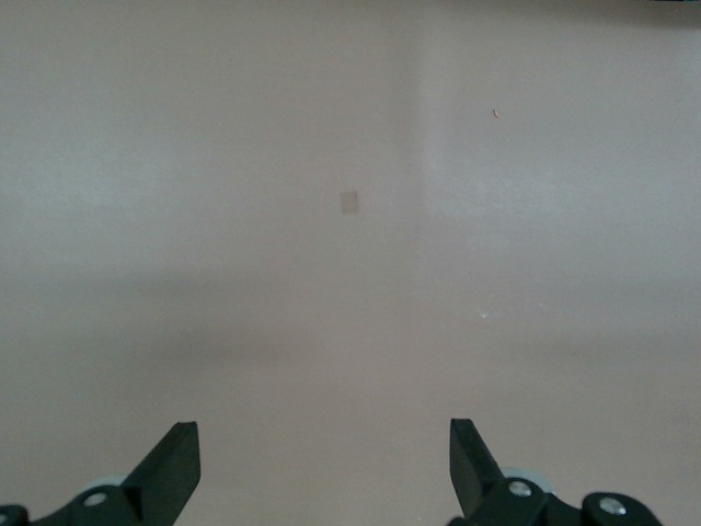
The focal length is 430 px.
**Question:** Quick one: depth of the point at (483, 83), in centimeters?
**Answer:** About 55.9 centimeters.

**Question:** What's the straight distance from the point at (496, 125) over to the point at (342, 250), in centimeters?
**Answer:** I'd say 26.6 centimeters.

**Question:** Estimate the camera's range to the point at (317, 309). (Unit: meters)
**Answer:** Roughly 0.587 meters from the viewpoint.

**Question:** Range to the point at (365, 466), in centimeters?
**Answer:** It's roughly 61.5 centimeters from the lens.

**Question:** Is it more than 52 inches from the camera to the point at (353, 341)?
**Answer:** Nope.

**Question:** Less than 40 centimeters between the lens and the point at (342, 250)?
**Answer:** Nope.

